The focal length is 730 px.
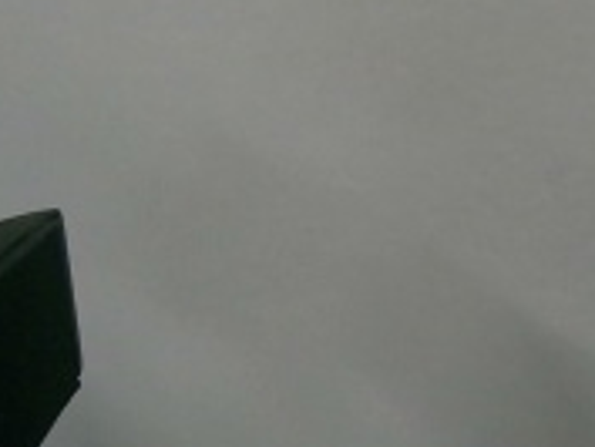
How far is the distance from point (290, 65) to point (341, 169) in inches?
1.18

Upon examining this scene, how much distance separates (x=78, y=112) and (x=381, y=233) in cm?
8.0

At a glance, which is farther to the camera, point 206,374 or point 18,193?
point 18,193

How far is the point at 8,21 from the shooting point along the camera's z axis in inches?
7.60

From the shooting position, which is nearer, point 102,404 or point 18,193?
point 102,404

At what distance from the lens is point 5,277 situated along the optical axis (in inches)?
3.12

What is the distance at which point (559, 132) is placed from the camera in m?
0.15

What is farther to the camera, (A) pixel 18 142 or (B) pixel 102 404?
(A) pixel 18 142

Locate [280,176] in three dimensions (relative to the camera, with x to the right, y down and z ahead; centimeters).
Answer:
(-0.3, -1.1, 16.3)

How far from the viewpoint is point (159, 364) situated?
0.15 meters

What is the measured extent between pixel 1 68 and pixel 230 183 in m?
0.07

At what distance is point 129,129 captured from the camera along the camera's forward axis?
0.17 meters

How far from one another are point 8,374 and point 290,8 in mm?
123

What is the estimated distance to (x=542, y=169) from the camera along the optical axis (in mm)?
150

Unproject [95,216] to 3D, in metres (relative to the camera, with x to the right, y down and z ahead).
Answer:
(-0.045, -0.002, 0.169)

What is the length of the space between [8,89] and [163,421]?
9.2 centimetres

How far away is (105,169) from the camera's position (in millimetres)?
172

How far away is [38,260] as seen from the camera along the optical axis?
0.282ft

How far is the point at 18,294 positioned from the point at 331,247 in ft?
0.27

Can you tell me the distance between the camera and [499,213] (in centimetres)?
14.9

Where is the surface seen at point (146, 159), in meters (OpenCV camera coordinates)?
(-0.034, -0.015, 0.171)
